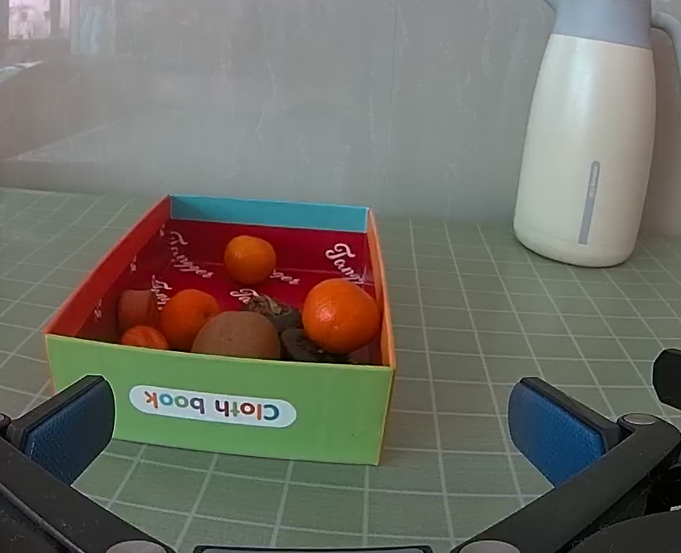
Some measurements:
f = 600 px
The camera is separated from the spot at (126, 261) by 37.9 cm.
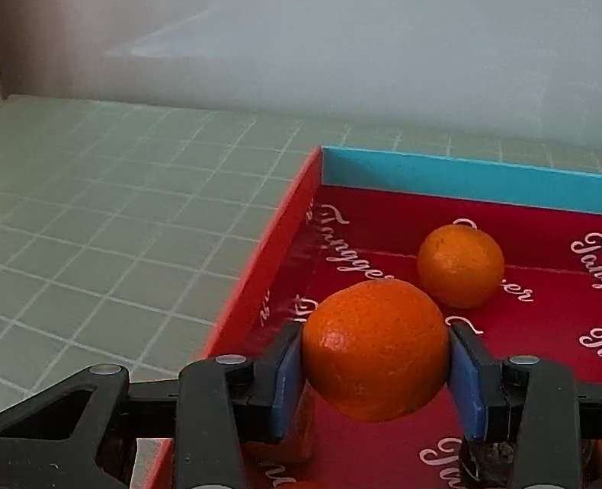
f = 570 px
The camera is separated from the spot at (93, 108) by 48.0 cm.
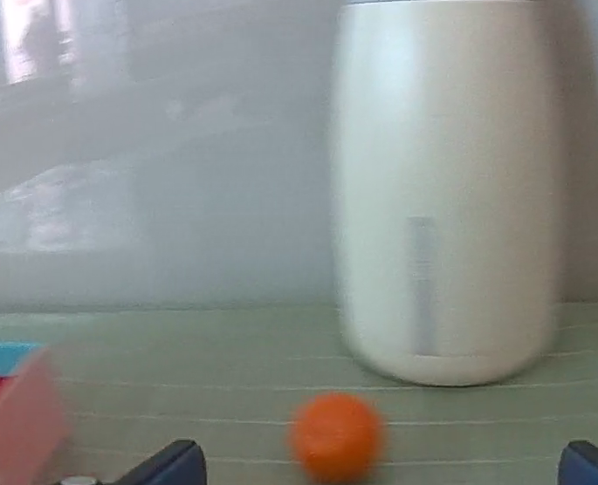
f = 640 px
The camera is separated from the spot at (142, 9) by 45.8 cm.
